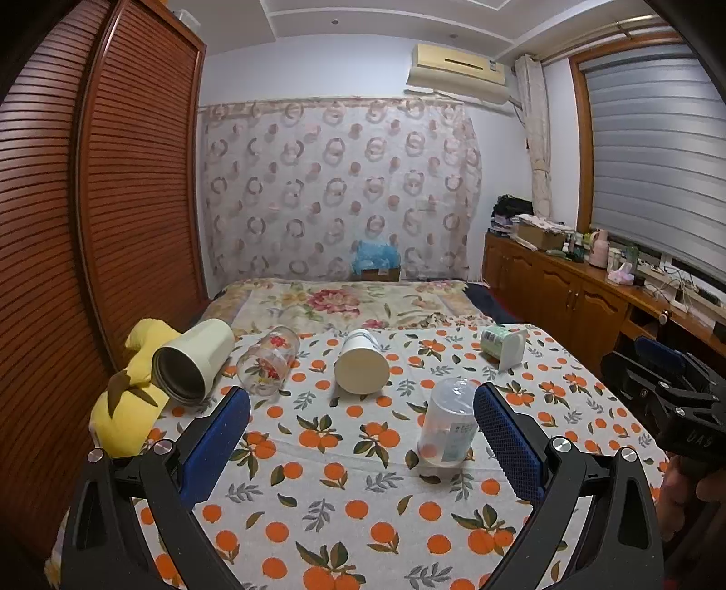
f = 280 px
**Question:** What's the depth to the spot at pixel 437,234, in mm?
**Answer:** The spot at pixel 437,234 sits about 2199 mm away.

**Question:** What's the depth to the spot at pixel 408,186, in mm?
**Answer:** The spot at pixel 408,186 sits about 2064 mm away.

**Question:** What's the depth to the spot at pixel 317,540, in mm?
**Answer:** The spot at pixel 317,540 sits about 174 mm away.

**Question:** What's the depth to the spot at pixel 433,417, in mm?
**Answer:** The spot at pixel 433,417 sits about 240 mm away.

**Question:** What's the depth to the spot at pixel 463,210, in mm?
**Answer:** The spot at pixel 463,210 sits about 2128 mm away.

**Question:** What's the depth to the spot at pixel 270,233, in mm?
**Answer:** The spot at pixel 270,233 sits about 2106 mm away.

